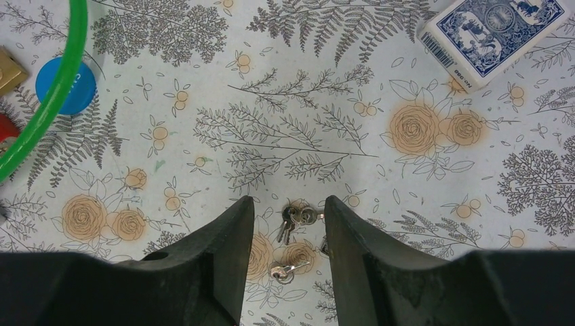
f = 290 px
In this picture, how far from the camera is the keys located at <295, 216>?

24.1 centimeters

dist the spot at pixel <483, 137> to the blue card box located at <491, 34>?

7.9 centimeters

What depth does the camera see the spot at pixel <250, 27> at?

24.9 centimeters

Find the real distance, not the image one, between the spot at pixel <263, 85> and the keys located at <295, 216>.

11.3 centimeters

